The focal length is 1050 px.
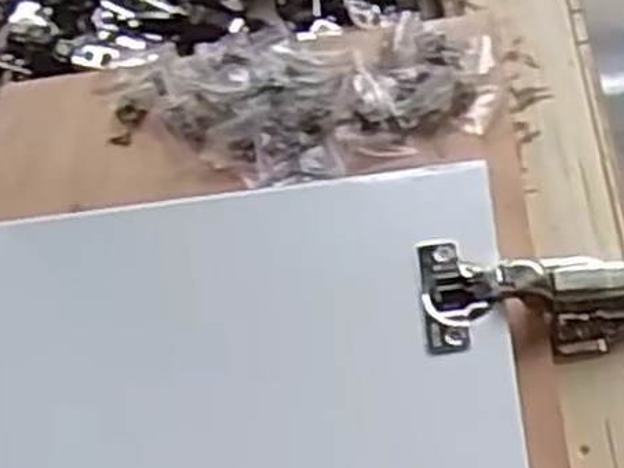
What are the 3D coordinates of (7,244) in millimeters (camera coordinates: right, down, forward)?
(-193, 7, 671)

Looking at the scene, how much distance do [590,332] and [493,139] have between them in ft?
0.43

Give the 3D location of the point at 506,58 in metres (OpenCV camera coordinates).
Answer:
(0.118, -0.107, 0.632)

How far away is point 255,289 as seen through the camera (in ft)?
2.35

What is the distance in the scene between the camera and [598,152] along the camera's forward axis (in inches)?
23.18

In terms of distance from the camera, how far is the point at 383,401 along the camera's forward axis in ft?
2.47

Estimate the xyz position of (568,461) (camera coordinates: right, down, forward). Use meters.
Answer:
(0.123, 0.109, 0.497)

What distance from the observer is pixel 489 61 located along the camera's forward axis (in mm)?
622

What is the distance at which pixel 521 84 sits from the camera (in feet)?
2.04

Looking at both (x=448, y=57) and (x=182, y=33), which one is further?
(x=182, y=33)

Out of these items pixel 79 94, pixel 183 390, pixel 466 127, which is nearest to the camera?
pixel 466 127

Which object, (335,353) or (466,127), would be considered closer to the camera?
(466,127)

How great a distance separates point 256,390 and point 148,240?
0.461ft

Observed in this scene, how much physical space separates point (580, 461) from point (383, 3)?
343 mm

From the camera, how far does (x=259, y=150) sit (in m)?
0.60

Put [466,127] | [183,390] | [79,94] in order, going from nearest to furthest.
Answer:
[466,127] < [79,94] < [183,390]

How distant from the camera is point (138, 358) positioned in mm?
729

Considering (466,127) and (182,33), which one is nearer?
(466,127)

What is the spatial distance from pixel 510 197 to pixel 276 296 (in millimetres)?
205

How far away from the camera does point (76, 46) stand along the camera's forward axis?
721mm

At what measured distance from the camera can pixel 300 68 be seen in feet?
2.02

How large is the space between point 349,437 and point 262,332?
0.342 ft

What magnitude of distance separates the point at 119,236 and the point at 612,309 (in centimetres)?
31.9
